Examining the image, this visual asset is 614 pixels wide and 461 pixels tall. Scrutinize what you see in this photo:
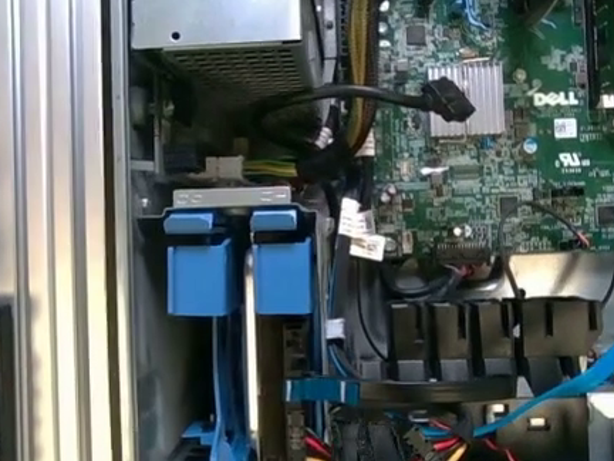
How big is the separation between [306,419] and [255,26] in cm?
14.7

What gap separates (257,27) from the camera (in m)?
0.201

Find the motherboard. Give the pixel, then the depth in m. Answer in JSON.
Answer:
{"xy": [533, 165], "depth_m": 0.337}

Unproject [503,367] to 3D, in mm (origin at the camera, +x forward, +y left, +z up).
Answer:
(262, -93, -65)

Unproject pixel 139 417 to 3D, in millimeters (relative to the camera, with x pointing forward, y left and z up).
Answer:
(210, 63, -70)

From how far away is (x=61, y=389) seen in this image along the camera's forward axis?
382 millimetres

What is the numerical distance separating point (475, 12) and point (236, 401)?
266 mm

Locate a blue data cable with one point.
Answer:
[604, 364]

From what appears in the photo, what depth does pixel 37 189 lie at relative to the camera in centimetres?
38.6

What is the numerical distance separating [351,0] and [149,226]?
14.2 cm

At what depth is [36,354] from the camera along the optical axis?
1.257 ft

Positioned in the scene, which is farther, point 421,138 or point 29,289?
point 29,289

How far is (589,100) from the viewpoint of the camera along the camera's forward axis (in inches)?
13.16

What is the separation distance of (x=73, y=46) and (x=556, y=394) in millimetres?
364

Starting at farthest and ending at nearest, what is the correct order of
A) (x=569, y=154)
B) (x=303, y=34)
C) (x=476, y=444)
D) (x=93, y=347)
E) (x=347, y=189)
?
(x=93, y=347)
(x=569, y=154)
(x=347, y=189)
(x=476, y=444)
(x=303, y=34)

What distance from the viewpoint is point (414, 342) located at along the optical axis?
0.878 ft

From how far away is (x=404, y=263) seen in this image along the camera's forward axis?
1.138 ft

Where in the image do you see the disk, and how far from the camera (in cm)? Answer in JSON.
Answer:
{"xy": [249, 364], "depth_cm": 21.7}

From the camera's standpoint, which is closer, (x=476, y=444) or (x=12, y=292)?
(x=476, y=444)

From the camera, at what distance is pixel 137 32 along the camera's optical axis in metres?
0.205
